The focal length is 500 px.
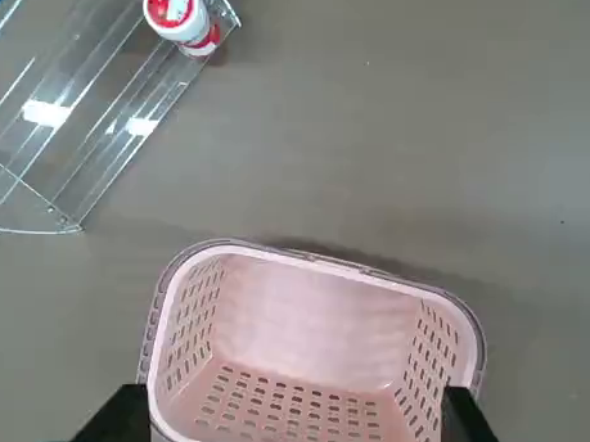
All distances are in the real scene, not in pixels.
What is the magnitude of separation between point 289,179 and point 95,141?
0.774ft

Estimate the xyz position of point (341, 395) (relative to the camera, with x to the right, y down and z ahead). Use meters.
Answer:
(0.056, 0.210, 0.594)

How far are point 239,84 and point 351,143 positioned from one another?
0.150 metres

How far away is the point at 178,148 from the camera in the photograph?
610 mm

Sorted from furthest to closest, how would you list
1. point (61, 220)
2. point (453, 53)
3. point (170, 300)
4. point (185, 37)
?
point (61, 220)
point (453, 53)
point (185, 37)
point (170, 300)

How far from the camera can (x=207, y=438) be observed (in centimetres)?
43.0

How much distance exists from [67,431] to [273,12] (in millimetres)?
581

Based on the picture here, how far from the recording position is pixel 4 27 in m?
0.604

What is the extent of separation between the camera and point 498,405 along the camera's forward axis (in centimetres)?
60.9

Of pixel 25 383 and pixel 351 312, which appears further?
pixel 25 383

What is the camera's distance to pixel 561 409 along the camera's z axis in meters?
0.605

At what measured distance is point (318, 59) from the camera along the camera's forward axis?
59.2 centimetres

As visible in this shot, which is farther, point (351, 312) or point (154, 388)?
point (351, 312)

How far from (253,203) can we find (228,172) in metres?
0.048

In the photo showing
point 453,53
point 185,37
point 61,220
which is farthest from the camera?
point 61,220

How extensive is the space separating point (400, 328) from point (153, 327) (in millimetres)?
297

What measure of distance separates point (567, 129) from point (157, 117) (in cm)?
49.0

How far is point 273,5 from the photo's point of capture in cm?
59.0

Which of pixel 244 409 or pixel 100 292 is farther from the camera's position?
pixel 100 292

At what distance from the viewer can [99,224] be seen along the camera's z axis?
0.623 meters

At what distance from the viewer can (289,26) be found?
59.0 cm

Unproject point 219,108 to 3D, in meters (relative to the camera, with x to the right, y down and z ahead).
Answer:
(-0.090, -0.134, 0.603)

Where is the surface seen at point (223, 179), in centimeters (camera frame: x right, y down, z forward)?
(-8.6, -5.0, 60.9)
